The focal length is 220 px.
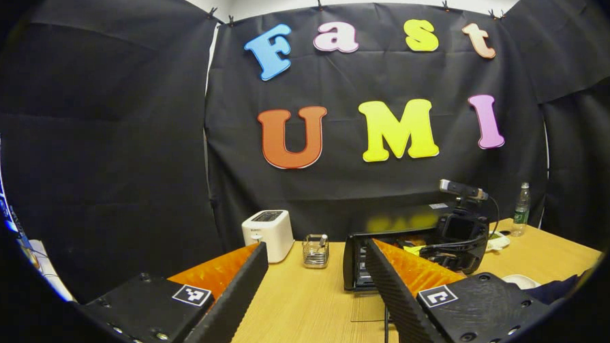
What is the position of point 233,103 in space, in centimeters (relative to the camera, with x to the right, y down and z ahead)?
(-33.2, -34.0, 91.1)

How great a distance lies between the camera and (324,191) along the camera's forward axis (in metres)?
0.850

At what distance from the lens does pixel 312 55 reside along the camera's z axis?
852mm

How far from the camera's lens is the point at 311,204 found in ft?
2.821

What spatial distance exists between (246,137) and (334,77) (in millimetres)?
484

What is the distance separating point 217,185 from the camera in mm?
933

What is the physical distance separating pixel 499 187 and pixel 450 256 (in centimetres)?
71.2

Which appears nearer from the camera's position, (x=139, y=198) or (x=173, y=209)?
(x=139, y=198)

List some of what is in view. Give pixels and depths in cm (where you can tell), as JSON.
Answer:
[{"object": "small clear holder", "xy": [316, 249]}, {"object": "small square black-and-white marker", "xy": [191, 295], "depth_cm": 7.0}, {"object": "oven", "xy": [395, 236], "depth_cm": 37.8}, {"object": "bottle", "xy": [522, 219]}, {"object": "white toaster", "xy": [268, 233], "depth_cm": 58.6}, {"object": "wooden table", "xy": [311, 323]}]

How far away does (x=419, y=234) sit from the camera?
1.199ft

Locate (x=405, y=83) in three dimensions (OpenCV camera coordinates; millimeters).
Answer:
(427, -418, 781)

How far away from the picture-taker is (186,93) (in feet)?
2.547

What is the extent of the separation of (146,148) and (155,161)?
0.068m

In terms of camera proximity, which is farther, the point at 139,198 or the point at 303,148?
the point at 303,148

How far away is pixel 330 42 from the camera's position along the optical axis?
2.733ft

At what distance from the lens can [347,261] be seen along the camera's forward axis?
16.08 inches

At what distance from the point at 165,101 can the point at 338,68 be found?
0.741m

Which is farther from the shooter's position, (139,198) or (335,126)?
(335,126)
